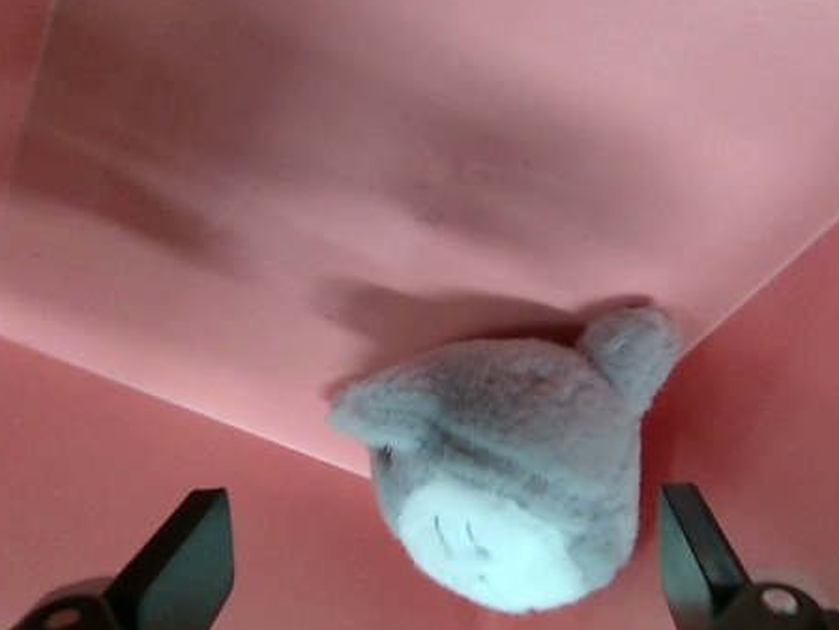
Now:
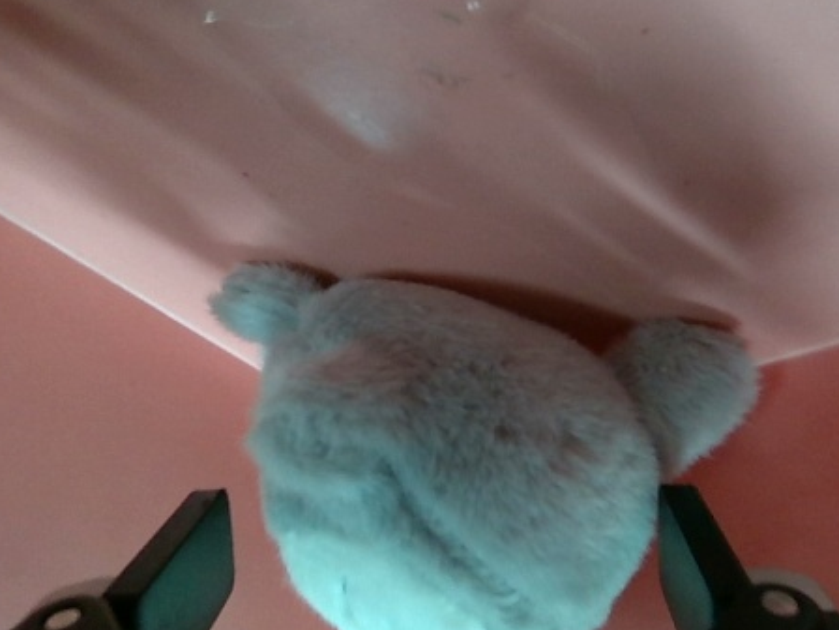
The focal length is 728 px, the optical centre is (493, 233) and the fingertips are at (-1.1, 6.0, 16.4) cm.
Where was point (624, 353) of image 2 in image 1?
[582, 340]
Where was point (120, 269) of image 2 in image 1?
[257, 420]
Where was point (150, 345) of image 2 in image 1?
[288, 476]
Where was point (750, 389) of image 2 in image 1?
[666, 334]
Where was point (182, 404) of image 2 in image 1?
[319, 514]
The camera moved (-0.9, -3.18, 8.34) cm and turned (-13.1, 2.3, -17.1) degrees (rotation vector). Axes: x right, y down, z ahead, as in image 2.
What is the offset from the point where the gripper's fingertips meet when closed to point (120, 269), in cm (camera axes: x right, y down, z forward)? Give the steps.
Same point in image 1: (257, 420)
Lens distortion: small
Corrected for the turn = (257, 420) rotated by (13.1, -2.3, 17.1) degrees = (210, 173)
Shift in y = 173 − 269 = -96 px
Pixels from centre = 173 − 233 = -60 px
Depth = (focal length × move down − pixels from centre × move ahead) / shift = (728 × (-3.18) − (-60) × 8.34) / (-96) = (-2315.04 − (-500.4)) / (-96) = -1814.64 / (-96) = 18.9 cm
Right of the camera = (x − centre x) × depth / focal length = (120 − 493) × 18.9 / 728 = -9.7 cm
Down from the camera = (y − centre y) × depth / focal length = (269 − 233) × 18.9 / 728 = 0.9 cm
Offset = (right, down, depth) − fingertips = (-9.7, 0.9, 18.9) − (-1.1, 6.0, 16.4) = (-8.6, -5.1, 2.5) cm
Between the fingers? no
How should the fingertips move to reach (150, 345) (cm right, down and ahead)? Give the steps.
Same point in image 1: (288, 476)
Lens distortion: small
Corrected for the turn = (288, 476) rotated by (13.1, -2.3, 17.1) degrees = (228, 233)
Shift in y = 233 − 345 = -112 px
Pixels from centre = 233 − 233 = 0 px
Depth = (focal length × move down − pixels from centre × move ahead) / shift = (728 × (-3.18) − 0 × 8.34) / (-112) = (-2315.04 − 0) / (-112) = -2315.04 / (-112) = 20.7 cm
Right of the camera = (x − centre x) × depth / focal length = (150 − 493) × 20.7 / 728 = -9.8 cm
Down from the camera = (y − centre y) × depth / focal length = (345 − 233) × 20.7 / 728 = 3.2 cm
Offset = (right, down, depth) − fingertips = (-9.8, 3.2, 20.7) − (-1.1, 6.0, 16.4) = (-8.7, -2.8, 4.3) cm
Between the fingers? no
